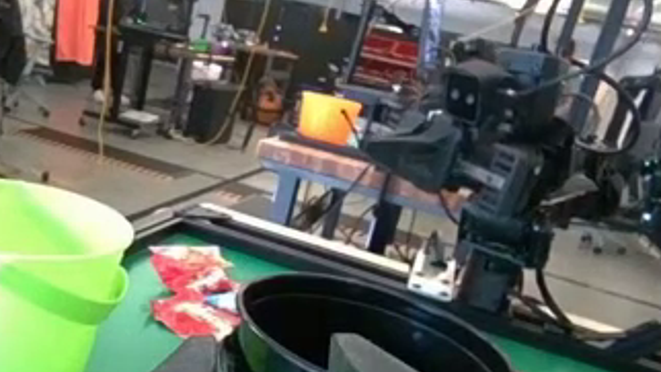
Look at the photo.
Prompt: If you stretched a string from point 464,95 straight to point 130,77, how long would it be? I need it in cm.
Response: Straight line: 472 centimetres.

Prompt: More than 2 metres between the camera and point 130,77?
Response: Yes

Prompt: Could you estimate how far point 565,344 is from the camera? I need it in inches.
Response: Depth: 28 inches.

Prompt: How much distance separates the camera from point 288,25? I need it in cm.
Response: Point 288,25 sits about 500 centimetres away.

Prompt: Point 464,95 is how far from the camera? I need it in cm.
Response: Roughly 63 centimetres.

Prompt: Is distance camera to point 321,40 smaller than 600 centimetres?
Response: Yes

